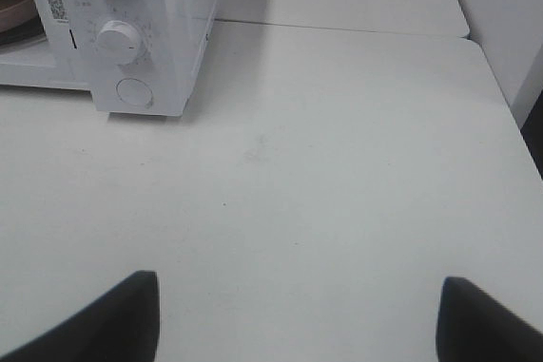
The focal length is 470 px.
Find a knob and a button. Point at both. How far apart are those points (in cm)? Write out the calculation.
Knob: pixel (119, 42), depth ~ 44.1 cm
Button: pixel (134, 91), depth ~ 49.7 cm
Difference in the image plane ~ 3.5 cm
Depth difference = 49.7 - 44.1 = 5.6 cm
Total distance = sqrt(difference in the image plane**2 + depth difference**2) = sqrt(3.5**2 + 5.6**2) = 6.6 cm
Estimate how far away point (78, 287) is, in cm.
39.2
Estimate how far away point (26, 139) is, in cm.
50.3
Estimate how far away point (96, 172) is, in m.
0.478
